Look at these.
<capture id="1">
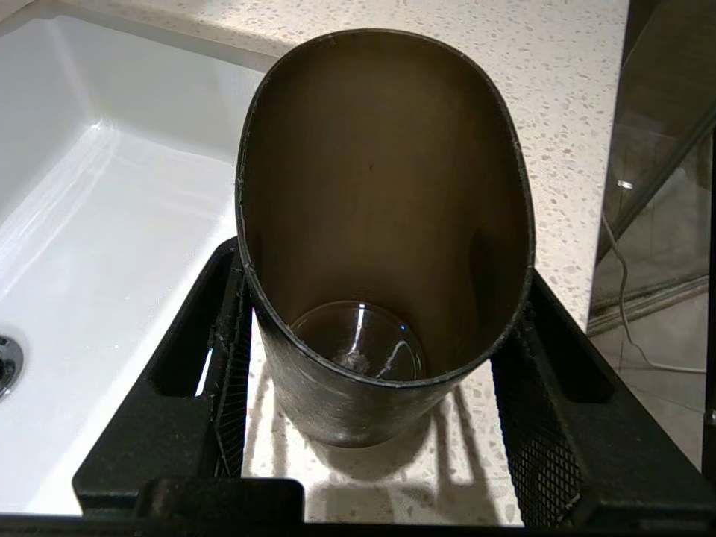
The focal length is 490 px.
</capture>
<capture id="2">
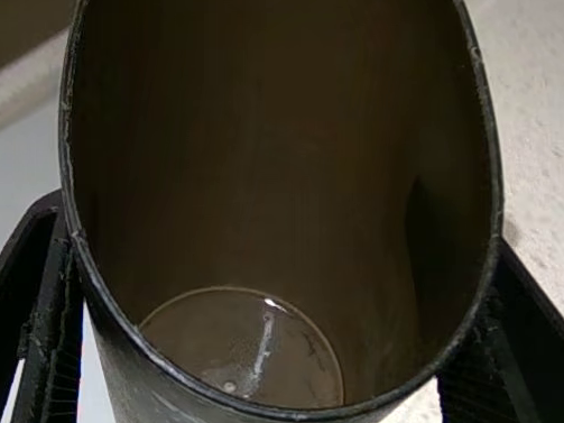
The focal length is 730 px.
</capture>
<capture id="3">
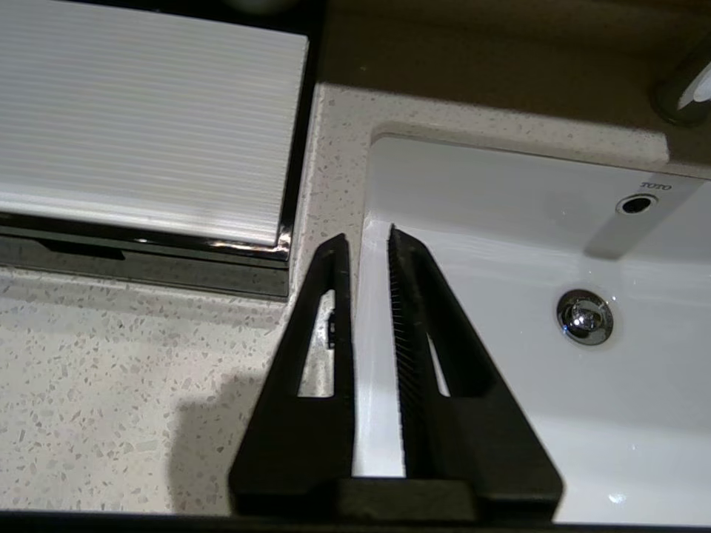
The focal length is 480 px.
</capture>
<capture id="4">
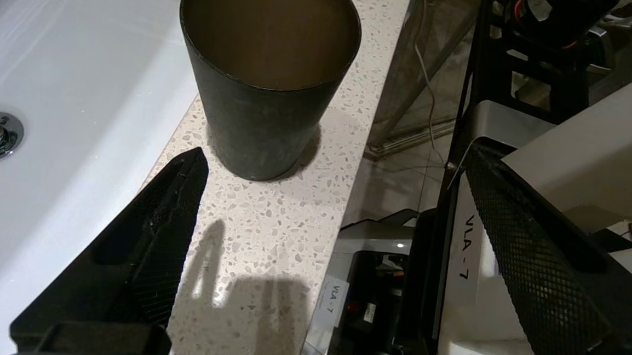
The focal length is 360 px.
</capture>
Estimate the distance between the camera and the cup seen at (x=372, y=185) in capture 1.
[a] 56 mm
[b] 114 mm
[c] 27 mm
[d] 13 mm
b
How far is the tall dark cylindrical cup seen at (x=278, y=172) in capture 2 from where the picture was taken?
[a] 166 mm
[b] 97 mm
a
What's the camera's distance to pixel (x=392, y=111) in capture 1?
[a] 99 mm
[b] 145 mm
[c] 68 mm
a
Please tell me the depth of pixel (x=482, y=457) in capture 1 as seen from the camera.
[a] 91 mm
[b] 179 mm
b
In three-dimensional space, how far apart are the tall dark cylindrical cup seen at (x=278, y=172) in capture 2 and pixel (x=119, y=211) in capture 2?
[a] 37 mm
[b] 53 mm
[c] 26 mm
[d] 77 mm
a
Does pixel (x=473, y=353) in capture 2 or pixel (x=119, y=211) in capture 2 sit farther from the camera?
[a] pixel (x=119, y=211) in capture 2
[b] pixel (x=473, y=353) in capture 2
a
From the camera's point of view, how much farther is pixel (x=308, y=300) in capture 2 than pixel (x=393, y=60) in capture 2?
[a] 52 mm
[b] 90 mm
a
